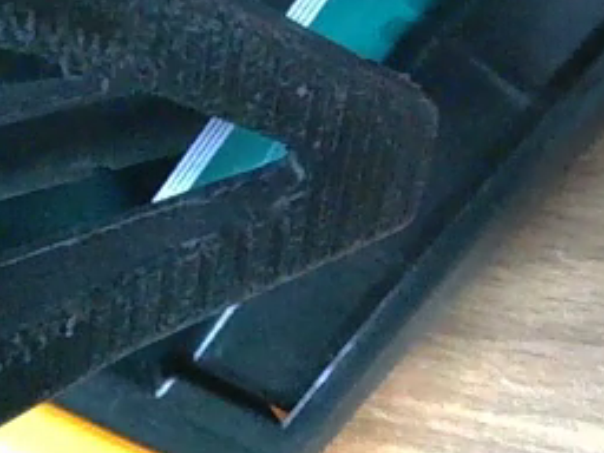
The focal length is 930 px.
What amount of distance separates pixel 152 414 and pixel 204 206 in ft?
0.199

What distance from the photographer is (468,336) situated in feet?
0.524

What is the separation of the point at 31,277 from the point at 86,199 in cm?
7.2

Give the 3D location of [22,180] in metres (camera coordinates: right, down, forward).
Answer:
(-0.035, -0.006, 0.122)

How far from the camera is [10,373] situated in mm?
80

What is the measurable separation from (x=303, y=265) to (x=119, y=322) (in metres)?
0.019

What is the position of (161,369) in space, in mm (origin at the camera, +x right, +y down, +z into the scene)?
(-20, 21, 137)

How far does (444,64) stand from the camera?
11.4cm

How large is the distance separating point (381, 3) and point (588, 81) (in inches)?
1.10

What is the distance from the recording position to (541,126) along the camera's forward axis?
11.7 cm

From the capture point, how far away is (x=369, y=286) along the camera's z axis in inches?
5.07

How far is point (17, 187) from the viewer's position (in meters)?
0.123

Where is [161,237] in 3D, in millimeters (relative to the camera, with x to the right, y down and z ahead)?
(-12, 1, 86)

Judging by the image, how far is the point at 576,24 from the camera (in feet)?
0.363

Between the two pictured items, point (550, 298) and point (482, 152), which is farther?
point (550, 298)

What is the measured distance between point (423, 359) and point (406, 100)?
0.277 ft

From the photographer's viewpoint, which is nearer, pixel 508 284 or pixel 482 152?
pixel 482 152

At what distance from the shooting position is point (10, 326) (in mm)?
80

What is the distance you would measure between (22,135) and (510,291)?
81 millimetres

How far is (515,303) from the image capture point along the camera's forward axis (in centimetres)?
15.4
